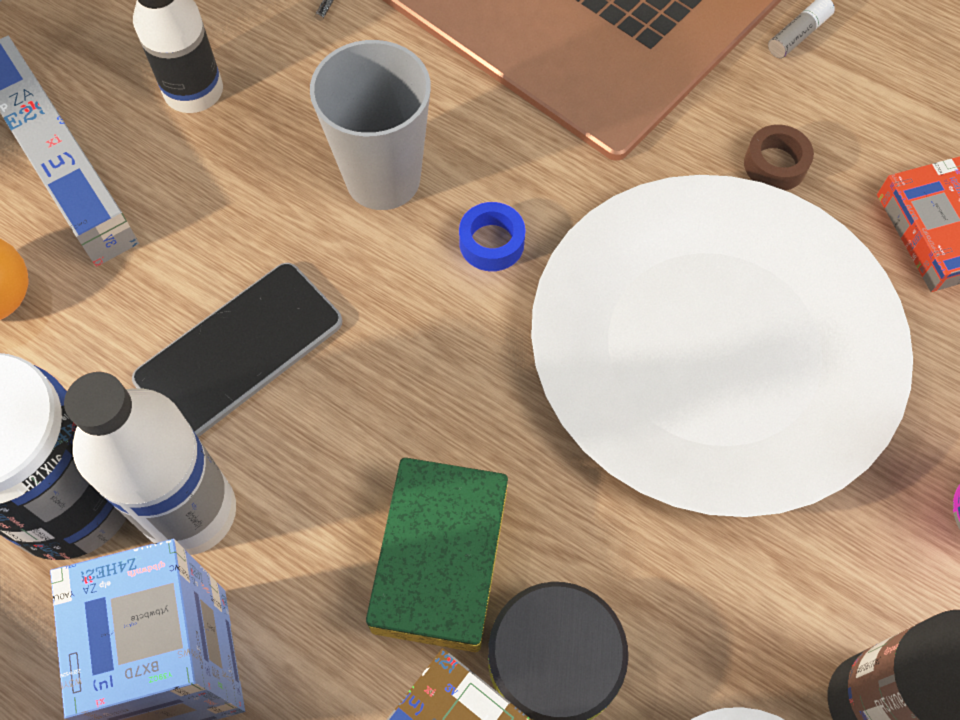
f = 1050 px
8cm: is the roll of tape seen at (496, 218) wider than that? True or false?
false
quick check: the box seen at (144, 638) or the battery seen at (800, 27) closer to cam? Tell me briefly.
I'd say the box.
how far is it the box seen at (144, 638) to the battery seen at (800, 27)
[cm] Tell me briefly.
I'd say 68.0cm.
